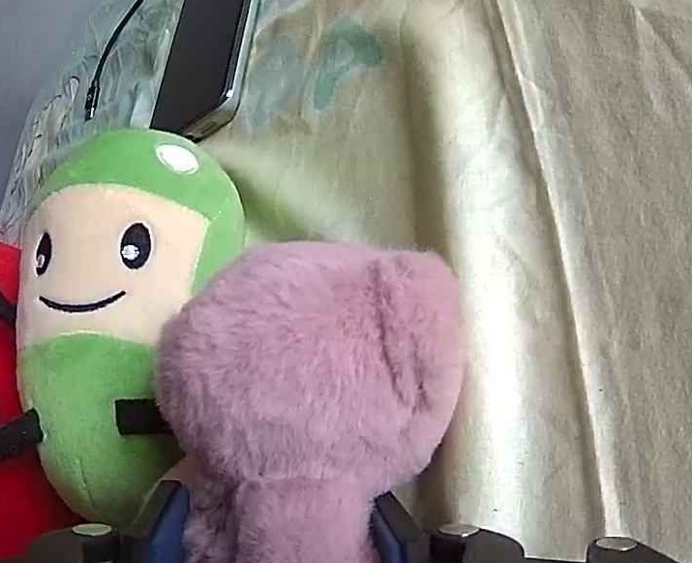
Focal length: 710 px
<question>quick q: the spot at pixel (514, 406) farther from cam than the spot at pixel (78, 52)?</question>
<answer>no</answer>
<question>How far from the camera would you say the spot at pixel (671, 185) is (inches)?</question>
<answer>5.5 inches</answer>
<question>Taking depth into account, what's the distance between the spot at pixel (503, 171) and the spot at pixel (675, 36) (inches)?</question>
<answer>2.1 inches</answer>
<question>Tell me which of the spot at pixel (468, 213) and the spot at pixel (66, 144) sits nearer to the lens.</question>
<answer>the spot at pixel (468, 213)</answer>
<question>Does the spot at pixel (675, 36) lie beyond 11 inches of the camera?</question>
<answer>no</answer>
